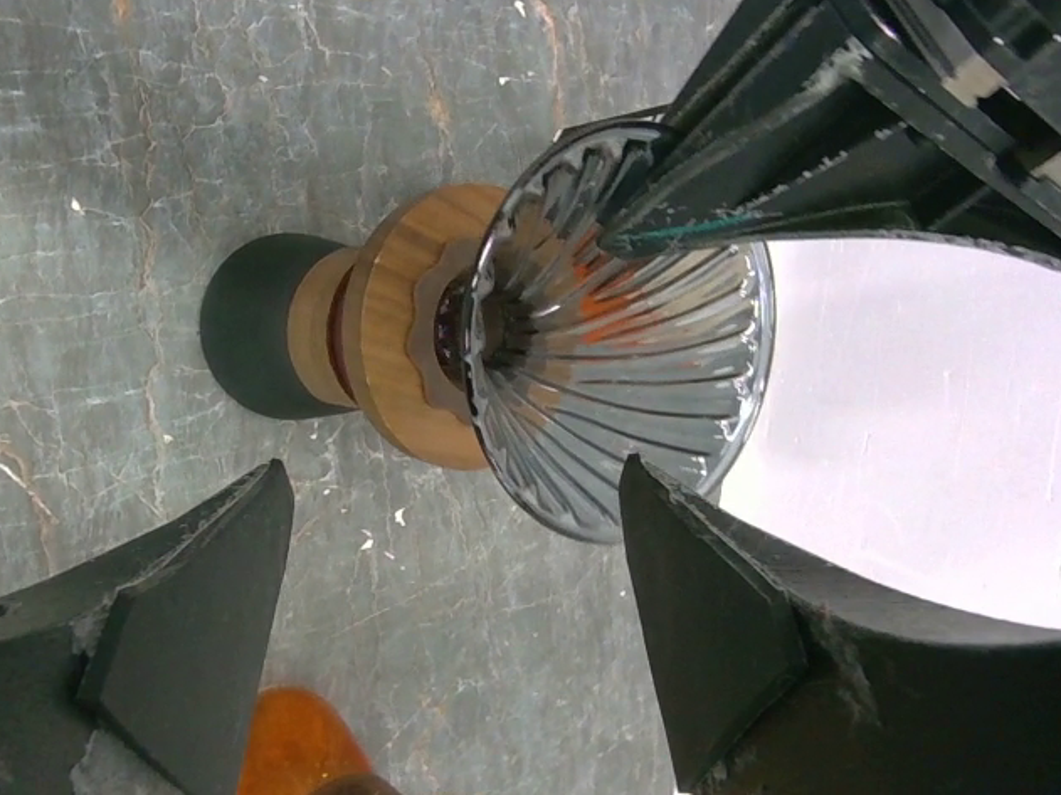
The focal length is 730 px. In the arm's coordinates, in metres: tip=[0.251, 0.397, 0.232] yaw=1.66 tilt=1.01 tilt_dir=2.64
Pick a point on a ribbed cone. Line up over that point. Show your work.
Ribbed cone: at (629, 375)
Going straight down, the gripper lands at: (121, 390)
Error right in the image ≈ 0.094 m
Error up in the image ≈ 0.014 m
Image right, in the arm's axes = (cos(yaw), sin(yaw)) = (cos(1.66), sin(1.66)) = (-0.089, 0.996)
Image up, in the arm's axes = (-sin(yaw), cos(yaw)) = (-0.996, -0.089)
Move = error right × image right + error up × image up = 0.094 × (-0.089, 0.996) + 0.014 × (-0.996, -0.089) = (-0.022, 0.092) m
Target = tip + move = (0.251, 0.397) + (-0.022, 0.092) = (0.229, 0.489) m
Distance to move = √((-0.022)² + 0.092²) = 0.095 m
Lined up before the move (within 0.02 m)? 0.095 ≥ 0.02, so no
